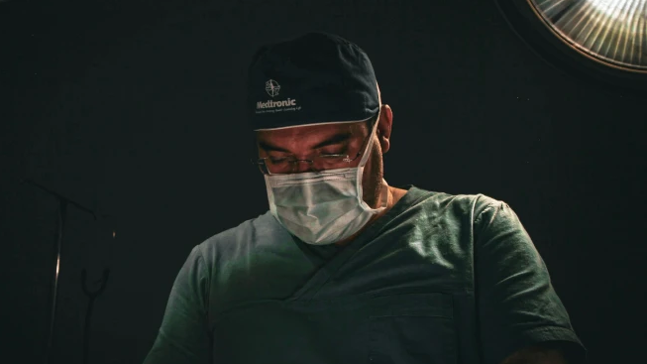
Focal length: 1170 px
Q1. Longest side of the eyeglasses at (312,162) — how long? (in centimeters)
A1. 13.6 cm or so.

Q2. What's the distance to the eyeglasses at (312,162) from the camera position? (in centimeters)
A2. Roughly 145.3 cm.

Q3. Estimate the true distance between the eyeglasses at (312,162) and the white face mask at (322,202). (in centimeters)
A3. Roughly 5.2 cm.

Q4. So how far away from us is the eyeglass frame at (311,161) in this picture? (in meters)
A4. Roughly 1.453 m.

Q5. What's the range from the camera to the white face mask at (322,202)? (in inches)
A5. Roughly 56.9 in from the viewpoint.

